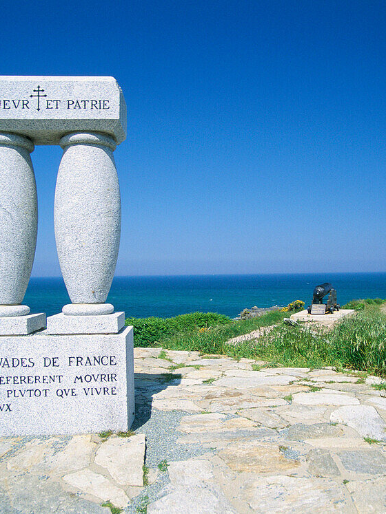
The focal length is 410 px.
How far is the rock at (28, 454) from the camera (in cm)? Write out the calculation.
Endpoints: (14, 470), (49, 439)
Physical size ≈ 34.0 cm
Size in pixels = √((49 − 14)² + (470 − 439)²) = 47 px
Depth = focal length × physical size / size in pixels = 410 × 34.0 / 47 = 296.6 cm
